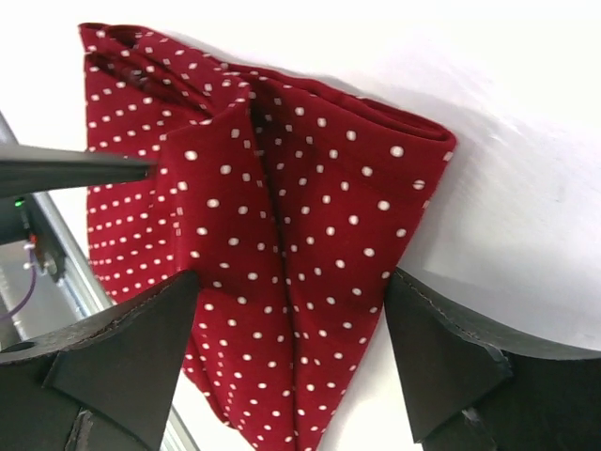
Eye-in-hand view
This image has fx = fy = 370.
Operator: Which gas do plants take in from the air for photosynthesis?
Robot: carbon dioxide
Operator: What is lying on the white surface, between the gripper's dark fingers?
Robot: a dark red cloth with white dots
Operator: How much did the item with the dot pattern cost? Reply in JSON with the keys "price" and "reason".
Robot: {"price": null, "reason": "The photo doesn't show what it cost, so I can't tell."}
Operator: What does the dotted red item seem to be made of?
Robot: It seems to be made of soft woven fabric, possibly cotton.
Operator: Give me the range from the camera to the spot at pixel (300, 126). Answer in centimetres. Roughly is fine. Return JSON.
Robot: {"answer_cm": 14}
Operator: Guess how far the folded cloth near (282, 234) is from the lens. Answer in centimetres. Roughly is fine. Return JSON.
Robot: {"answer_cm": 15}
